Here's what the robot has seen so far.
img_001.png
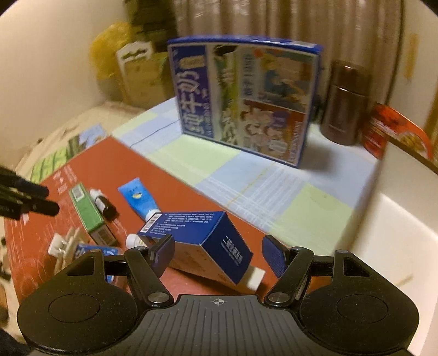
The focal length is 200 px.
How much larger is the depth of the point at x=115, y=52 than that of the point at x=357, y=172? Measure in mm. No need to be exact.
about 741 mm
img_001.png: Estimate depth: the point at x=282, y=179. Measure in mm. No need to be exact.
about 356 mm
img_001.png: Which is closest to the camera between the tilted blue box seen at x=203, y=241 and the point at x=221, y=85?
the tilted blue box seen at x=203, y=241
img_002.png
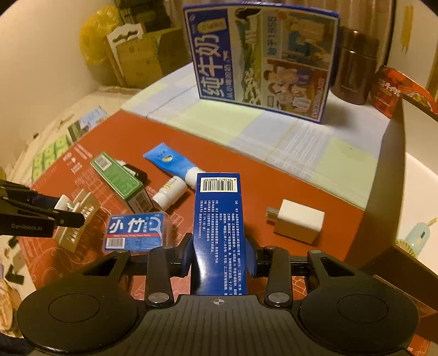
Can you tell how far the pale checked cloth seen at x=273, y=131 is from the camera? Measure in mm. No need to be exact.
about 352 mm
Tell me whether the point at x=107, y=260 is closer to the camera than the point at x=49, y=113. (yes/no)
yes
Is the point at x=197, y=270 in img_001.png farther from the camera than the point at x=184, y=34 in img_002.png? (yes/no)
no
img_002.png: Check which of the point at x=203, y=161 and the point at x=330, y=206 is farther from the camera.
the point at x=203, y=161
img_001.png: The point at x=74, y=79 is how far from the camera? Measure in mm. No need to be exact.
about 1165 mm
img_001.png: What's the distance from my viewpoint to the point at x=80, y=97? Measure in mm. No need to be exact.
about 1297 mm
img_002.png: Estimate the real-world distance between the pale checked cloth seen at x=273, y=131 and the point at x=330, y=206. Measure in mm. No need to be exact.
about 171 mm
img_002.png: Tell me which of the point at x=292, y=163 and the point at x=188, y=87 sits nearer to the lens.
the point at x=292, y=163
